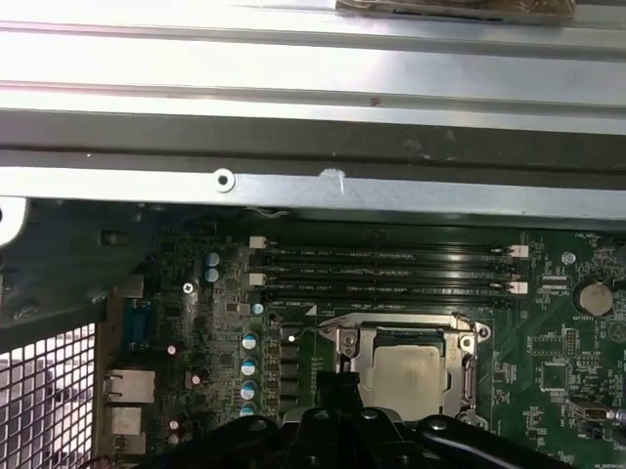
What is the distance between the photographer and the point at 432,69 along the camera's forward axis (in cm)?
26.1

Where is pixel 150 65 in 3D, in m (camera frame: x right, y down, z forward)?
(-0.106, -0.114, 0.254)

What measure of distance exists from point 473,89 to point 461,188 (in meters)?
0.215

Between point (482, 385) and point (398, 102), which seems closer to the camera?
point (482, 385)

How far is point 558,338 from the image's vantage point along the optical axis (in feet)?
0.766

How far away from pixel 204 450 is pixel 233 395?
0.139 meters

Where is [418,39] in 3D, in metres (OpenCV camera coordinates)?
(0.073, -0.135, 0.261)

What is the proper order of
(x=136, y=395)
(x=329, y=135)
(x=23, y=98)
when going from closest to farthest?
(x=329, y=135) < (x=136, y=395) < (x=23, y=98)

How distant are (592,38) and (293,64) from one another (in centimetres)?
20.4

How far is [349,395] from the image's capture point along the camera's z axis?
0.130 m

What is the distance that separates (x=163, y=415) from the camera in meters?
0.225

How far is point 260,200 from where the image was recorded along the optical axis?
0.082 m

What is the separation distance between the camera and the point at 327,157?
0.268 feet

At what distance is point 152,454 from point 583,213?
9.39 inches

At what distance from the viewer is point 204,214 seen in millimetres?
223

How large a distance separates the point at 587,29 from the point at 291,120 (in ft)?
0.950

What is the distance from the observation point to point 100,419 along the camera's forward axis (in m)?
0.194

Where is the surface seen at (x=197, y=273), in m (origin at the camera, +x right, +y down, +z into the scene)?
(-0.067, 0.020, 0.229)

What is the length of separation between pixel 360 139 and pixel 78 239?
100 mm

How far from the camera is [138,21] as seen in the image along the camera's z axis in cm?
25.3

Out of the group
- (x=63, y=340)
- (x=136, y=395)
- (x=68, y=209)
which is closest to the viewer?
(x=68, y=209)

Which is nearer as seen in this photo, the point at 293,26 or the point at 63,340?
the point at 63,340

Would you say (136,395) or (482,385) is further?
(482,385)
